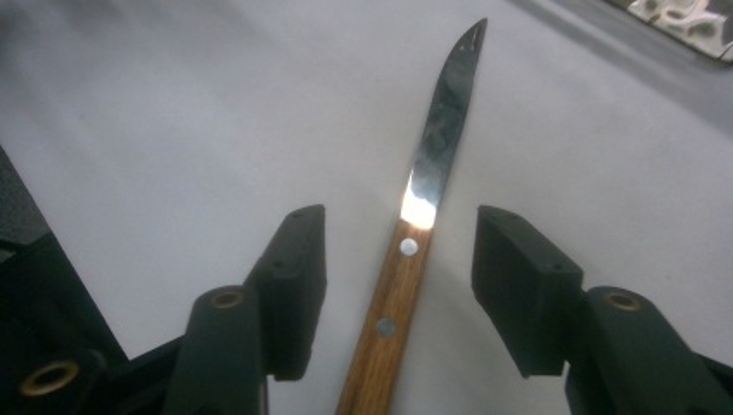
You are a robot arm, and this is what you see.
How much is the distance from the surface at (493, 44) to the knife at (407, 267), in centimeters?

10.9cm

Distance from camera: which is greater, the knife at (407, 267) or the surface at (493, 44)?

the surface at (493, 44)

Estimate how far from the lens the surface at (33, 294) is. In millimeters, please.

244mm

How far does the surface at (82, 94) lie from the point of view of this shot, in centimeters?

17.6cm

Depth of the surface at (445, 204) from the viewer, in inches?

5.6in

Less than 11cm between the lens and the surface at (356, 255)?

no

